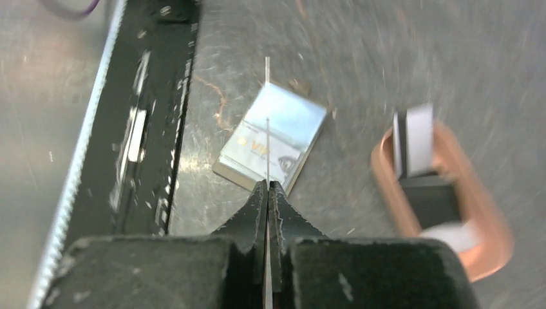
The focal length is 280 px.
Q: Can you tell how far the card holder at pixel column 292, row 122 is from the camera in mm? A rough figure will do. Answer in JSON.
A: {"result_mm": 376}
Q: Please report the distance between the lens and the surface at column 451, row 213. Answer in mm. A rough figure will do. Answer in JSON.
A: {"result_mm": 348}
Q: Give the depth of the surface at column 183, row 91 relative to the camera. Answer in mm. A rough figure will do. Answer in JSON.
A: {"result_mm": 400}
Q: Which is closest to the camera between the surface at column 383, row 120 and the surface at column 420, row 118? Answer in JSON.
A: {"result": "surface at column 420, row 118"}
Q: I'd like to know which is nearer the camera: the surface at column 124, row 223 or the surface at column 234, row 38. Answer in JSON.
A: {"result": "surface at column 124, row 223"}
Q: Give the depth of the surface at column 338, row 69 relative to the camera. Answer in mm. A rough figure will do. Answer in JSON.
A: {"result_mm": 428}
